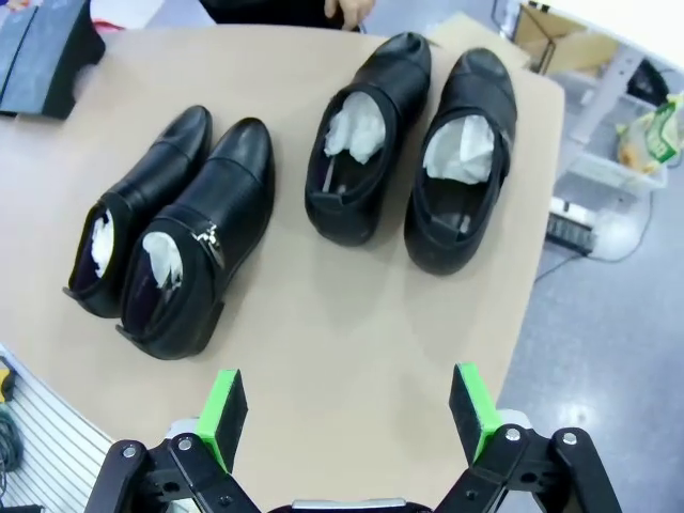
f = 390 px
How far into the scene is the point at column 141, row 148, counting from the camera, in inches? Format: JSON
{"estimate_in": 18.4}
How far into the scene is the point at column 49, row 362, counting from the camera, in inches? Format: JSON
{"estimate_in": 16.8}
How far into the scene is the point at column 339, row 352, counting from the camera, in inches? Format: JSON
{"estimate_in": 14.5}
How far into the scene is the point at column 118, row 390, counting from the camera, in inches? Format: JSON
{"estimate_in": 15.7}
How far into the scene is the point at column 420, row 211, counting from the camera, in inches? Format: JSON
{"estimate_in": 11.6}
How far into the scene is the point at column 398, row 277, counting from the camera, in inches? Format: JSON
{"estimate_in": 14.7}
